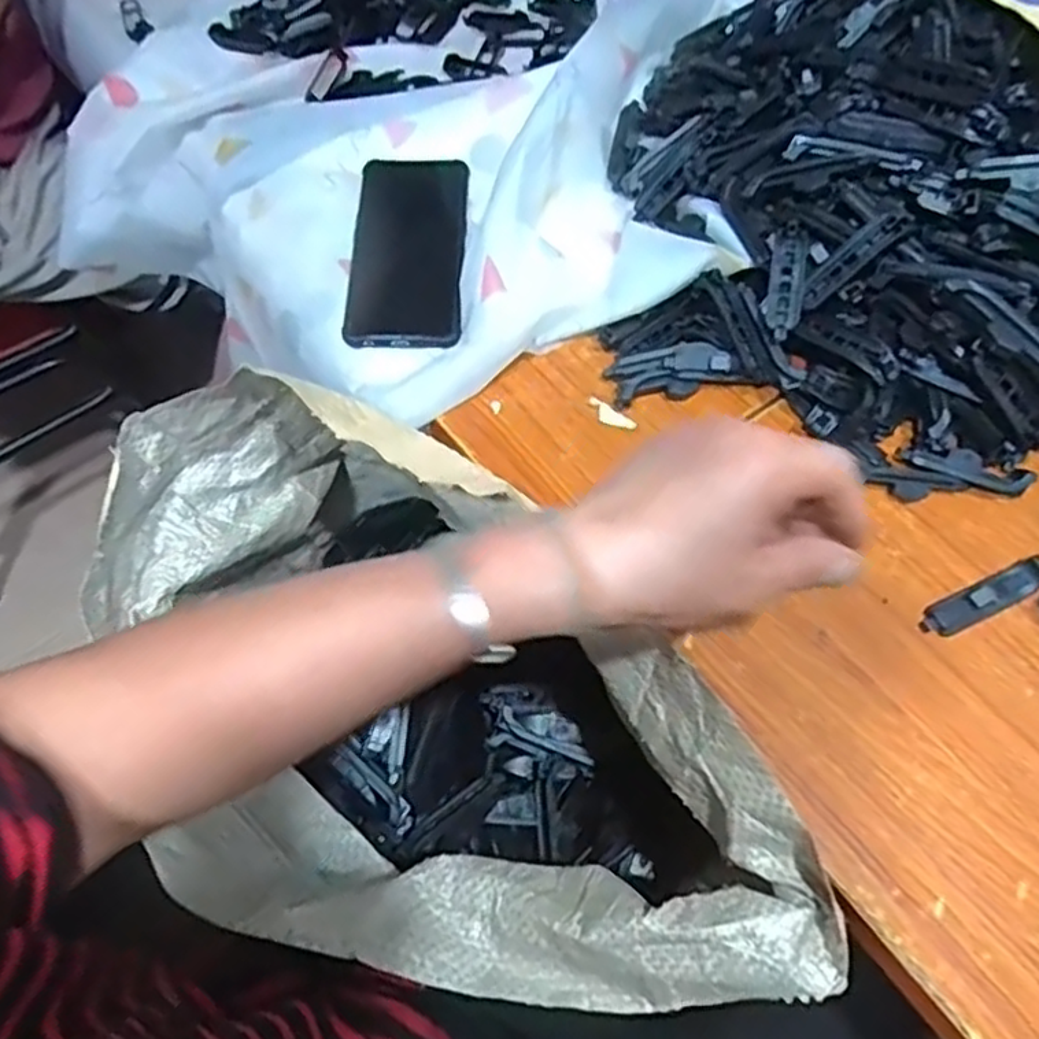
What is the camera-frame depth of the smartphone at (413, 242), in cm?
54.7
